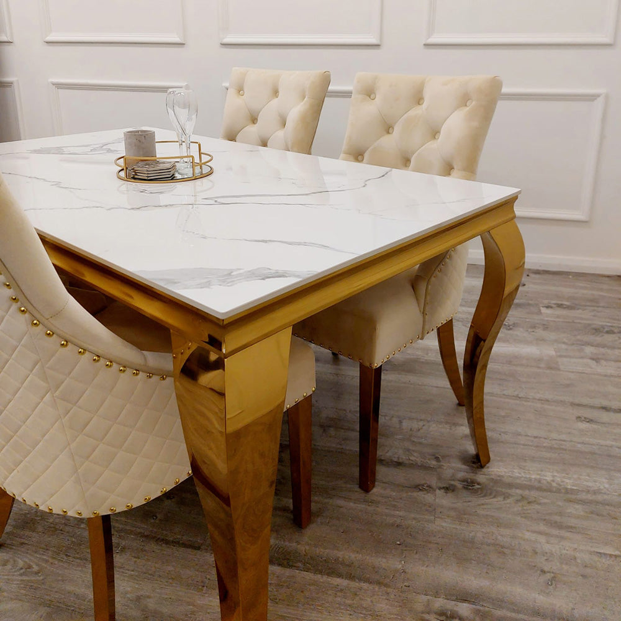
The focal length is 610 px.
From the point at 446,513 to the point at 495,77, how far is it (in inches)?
44.0

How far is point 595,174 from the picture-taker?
113 inches

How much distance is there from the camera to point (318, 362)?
2.21 m

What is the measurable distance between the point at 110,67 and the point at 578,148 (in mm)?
2584

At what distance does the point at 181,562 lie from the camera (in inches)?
52.7

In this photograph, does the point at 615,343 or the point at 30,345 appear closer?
the point at 30,345

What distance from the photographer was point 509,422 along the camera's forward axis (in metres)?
1.84

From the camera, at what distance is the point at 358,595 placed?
1.26 metres

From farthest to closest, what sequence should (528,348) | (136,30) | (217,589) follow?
1. (136,30)
2. (528,348)
3. (217,589)

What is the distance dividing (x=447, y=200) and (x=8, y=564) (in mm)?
1245

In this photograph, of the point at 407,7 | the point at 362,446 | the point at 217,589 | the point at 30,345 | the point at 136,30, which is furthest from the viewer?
the point at 136,30

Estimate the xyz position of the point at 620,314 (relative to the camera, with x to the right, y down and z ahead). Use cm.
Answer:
(131, 2, 256)

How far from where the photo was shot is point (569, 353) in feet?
7.37

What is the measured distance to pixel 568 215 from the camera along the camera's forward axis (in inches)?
116

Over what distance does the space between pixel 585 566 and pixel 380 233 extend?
0.88m

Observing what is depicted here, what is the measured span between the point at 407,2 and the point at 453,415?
6.66 feet

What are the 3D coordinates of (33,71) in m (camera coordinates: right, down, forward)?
(-1.68, -1.45, 3.68)

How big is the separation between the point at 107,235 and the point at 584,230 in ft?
8.42

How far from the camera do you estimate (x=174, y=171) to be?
1545 mm

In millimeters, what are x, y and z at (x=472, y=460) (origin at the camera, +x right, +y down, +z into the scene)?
(447, 414, 1677)

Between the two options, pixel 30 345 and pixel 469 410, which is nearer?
pixel 30 345

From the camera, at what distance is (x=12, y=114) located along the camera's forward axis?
380cm
